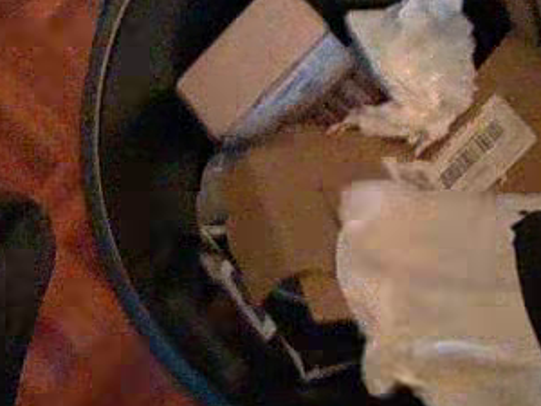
What's the depth of the spot at pixel (289, 139) in this frame?
a) 15.9 centimeters b) 25.8 centimeters c) 41.9 centimeters
Answer: c) 41.9 centimeters
Depth reading at the spot at pixel (18, 215)?
a) 12.7 centimeters b) 8.7 centimeters
Answer: b) 8.7 centimeters
What's the spatial distance between the spot at pixel (6, 212) and the spot at pixel (365, 49)?
a) 38.5 centimeters b) 60.9 centimeters
Answer: a) 38.5 centimeters
Which is more close to camera, the spot at pixel (247, 100) or the spot at pixel (6, 212)?
a) the spot at pixel (6, 212) b) the spot at pixel (247, 100)
Answer: a) the spot at pixel (6, 212)
